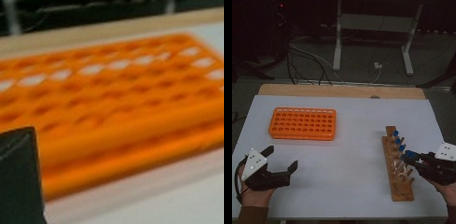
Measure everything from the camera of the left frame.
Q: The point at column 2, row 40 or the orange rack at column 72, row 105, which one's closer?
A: orange rack at column 72, row 105
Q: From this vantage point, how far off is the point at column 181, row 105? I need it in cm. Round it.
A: 26
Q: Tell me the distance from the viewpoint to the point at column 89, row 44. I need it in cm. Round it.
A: 50
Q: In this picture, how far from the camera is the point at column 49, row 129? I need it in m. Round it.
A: 0.25
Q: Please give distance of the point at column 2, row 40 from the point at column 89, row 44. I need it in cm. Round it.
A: 11
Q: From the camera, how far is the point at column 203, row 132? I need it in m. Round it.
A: 0.27
